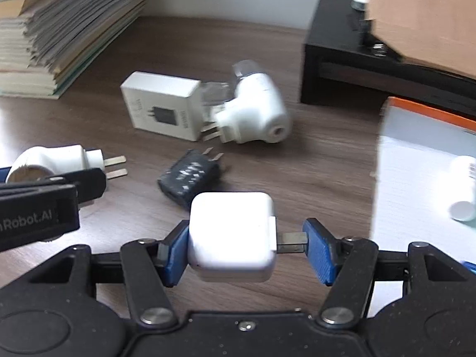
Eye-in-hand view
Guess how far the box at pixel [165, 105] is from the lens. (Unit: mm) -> 278 mm, roughly.
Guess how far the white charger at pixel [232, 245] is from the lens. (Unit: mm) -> 119 mm, roughly.
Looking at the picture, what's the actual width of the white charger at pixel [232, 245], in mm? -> Approximately 35 mm.
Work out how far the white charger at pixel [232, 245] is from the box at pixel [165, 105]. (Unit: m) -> It comes to 0.19 m.
